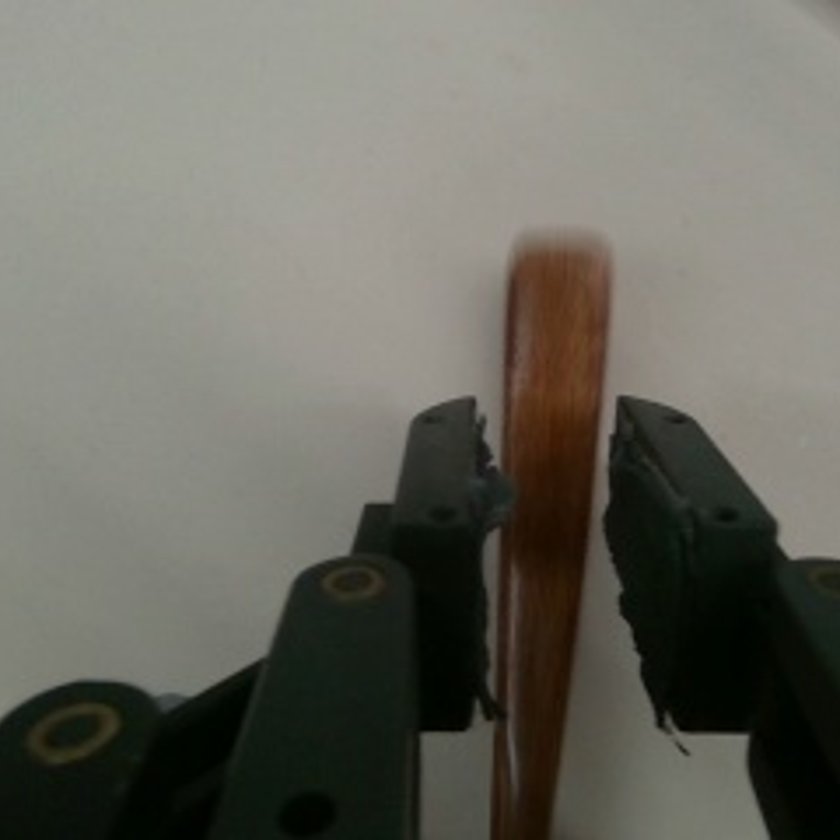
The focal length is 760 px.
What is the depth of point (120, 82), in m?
0.153
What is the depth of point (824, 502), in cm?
12.7
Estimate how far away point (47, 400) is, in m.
0.147
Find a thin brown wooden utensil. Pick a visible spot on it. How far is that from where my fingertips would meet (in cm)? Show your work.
Where the fingertips would meet: at (542, 463), depth ≈ 11.2 cm
Thin brown wooden utensil: at (561, 267), depth ≈ 10.5 cm
Ahead = object depth - fingertip depth = 10.5 - 11.2 = -0.7 cm
Right of the fingertips ≈ 0.2 cm
Down from the fingertips ≈ -2.7 cm
Distance = sqrt(ahead^2 + right^2 + down^2) = sqrt((-0.7)^2 + 0.2^2 + (-2.7)^2) = 2.8 cm
